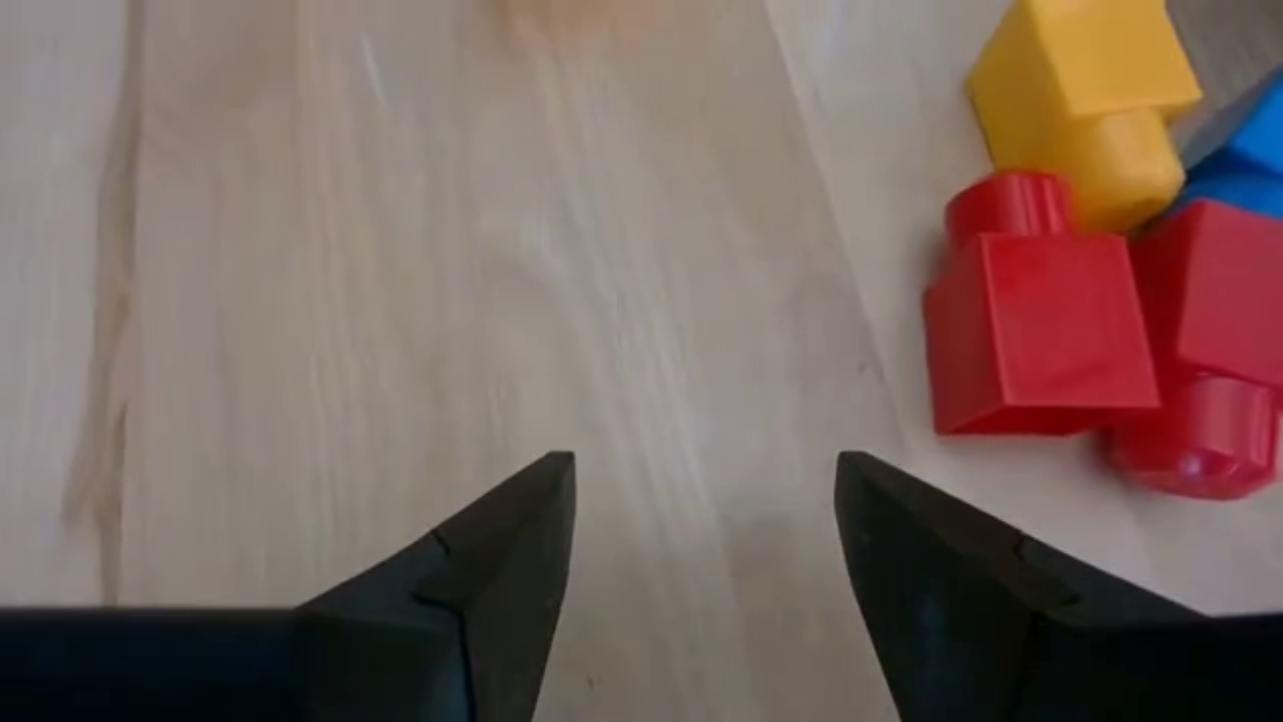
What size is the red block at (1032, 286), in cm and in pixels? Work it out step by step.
True span ≈ 5.7 cm
Edge pixels: (1019, 173), (1049, 434)
Apparent span = √((1049 - 1019)² + (434 - 173)²) = 263 px
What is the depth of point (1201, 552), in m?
0.145
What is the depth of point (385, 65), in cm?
19.2
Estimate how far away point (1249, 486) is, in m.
0.129
